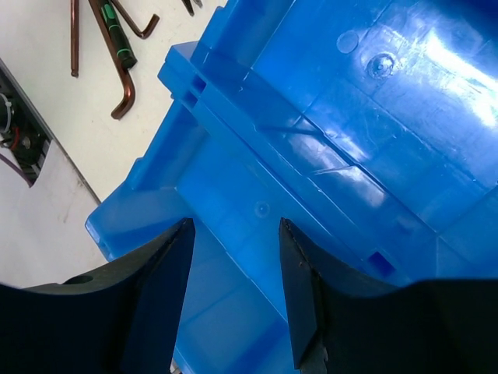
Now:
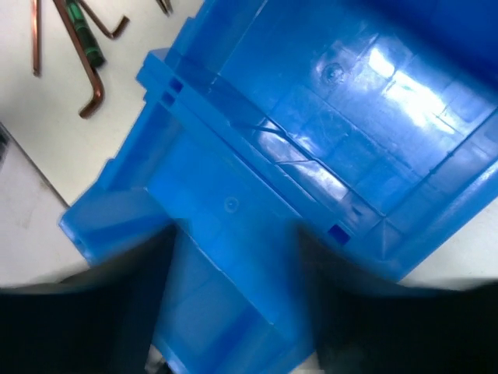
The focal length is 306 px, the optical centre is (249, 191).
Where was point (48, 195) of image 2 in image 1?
[85, 191]
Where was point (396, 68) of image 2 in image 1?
[461, 58]
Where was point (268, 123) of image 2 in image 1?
[304, 122]
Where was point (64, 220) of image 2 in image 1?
[89, 220]
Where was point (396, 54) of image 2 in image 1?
[462, 41]
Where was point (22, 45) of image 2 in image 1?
[63, 43]
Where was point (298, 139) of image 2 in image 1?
[337, 141]
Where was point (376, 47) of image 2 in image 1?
[435, 33]
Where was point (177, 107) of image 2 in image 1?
[199, 107]
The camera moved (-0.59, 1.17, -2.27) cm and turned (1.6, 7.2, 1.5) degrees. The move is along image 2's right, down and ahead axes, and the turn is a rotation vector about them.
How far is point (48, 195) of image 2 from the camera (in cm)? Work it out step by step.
Same point in image 1: (85, 191)
Lens distortion: small
Without the rotation = (85, 191) rotated by (-1.6, -7.2, -1.5) degrees = (32, 205)
Parallax in x = 32 - 48 = -16 px
Pixels from centre = 32 - 249 = -217 px
Depth = (focal length * move right - pixels from centre * move ahead) / parallax = (306 * (-0.59) - (-217) * (-2.27)) / (-16) = (-180.54 - 492.59) / (-16) = -673.13 / (-16) = 42.1 cm
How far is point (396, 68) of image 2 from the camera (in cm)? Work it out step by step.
Same point in image 1: (461, 58)
Lens distortion: small
Without the rotation = (461, 58) rotated by (-1.6, -7.2, -1.5) degrees = (403, 73)
Parallax in x = 403 - 396 = 7 px, too small to triangulate
Depth by eye: about 23.6 cm
